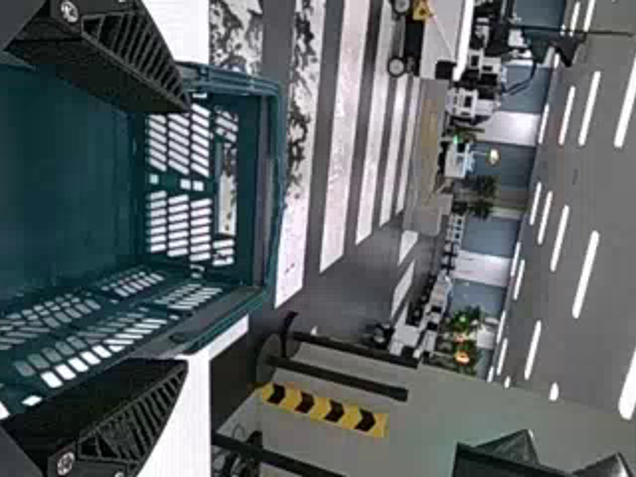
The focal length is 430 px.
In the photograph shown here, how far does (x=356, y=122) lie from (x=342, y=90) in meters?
0.46

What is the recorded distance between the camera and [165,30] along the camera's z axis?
453 mm

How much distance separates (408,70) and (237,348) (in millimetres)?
3160

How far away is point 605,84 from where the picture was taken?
6.49 metres

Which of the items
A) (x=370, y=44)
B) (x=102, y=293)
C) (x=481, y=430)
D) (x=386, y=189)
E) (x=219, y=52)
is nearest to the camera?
(x=102, y=293)

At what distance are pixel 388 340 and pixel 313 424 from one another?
11.244 ft

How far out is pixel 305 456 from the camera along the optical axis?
103.77 inches

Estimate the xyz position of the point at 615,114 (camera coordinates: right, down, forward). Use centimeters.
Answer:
(413.1, -173.2, 565.1)

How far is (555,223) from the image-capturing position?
8.35 m

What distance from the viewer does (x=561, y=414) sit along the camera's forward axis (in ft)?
8.57

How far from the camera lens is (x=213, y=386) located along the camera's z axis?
7.124 feet

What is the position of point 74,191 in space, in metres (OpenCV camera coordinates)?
(-0.204, -0.039, 0.377)

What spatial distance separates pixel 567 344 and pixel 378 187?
12.584 ft

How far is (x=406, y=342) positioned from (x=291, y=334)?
3280 mm

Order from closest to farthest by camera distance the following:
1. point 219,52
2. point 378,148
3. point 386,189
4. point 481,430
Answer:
point 219,52
point 481,430
point 378,148
point 386,189

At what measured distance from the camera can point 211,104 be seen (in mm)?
398

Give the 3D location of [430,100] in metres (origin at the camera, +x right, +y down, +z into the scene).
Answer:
(1.746, -2.145, 6.554)

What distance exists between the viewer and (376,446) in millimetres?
2458

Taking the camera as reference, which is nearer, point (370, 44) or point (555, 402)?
point (555, 402)

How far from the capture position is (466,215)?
46.489 feet

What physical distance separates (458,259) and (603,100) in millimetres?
8758

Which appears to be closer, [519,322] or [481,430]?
[481,430]

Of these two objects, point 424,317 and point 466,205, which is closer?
point 424,317
